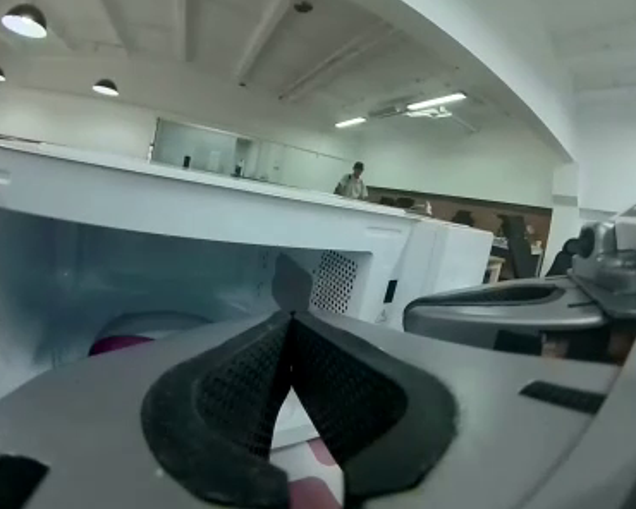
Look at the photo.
Depth comparison of pixel column 55, row 208 and pixel column 485, row 43: the farther is pixel column 485, row 43.
From the viewpoint of this photo, pixel column 454, row 24 is 47.1 inches away.
The image puts pixel column 461, row 300 at a depth of 6.2 inches.
In this photo, of pixel column 150, row 174 and pixel column 477, row 45, the one closer to the camera is pixel column 150, row 174.
The vector from pixel column 485, row 43 to pixel column 477, row 45 has a length of 6.1 inches.
The distance separating pixel column 55, row 208 and pixel column 461, row 300 is roughly 9.4 inches.
From where the picture was taken, pixel column 148, row 301 is about 14.1 inches away.
